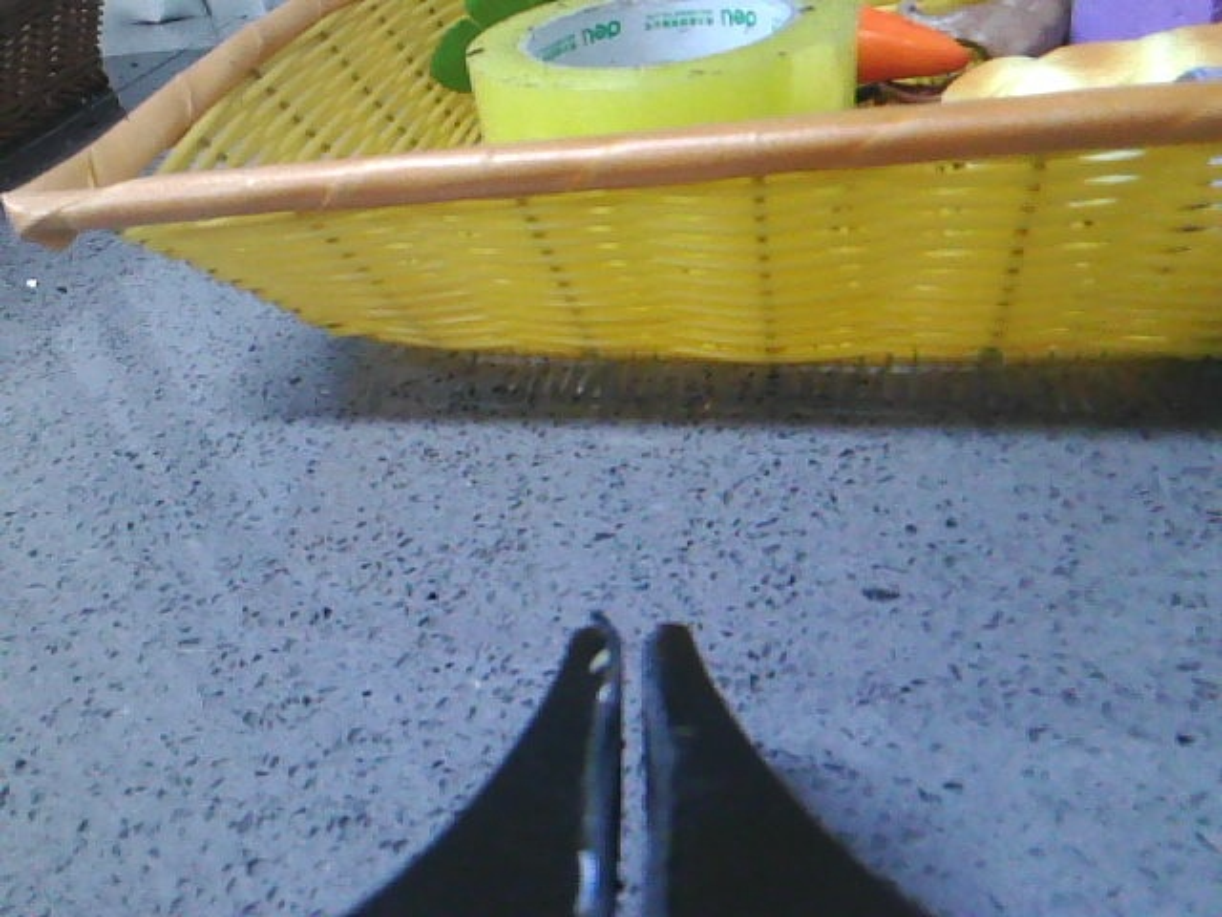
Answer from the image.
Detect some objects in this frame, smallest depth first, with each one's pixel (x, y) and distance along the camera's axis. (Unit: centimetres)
- toy bread: [1167, 56]; 22.7 cm
- yellow tape roll: [728, 41]; 30.7 cm
- orange toy carrot: [890, 46]; 31.2 cm
- yellow woven basket: [373, 58]; 33.0 cm
- dark brown woven basket: [50, 56]; 45.6 cm

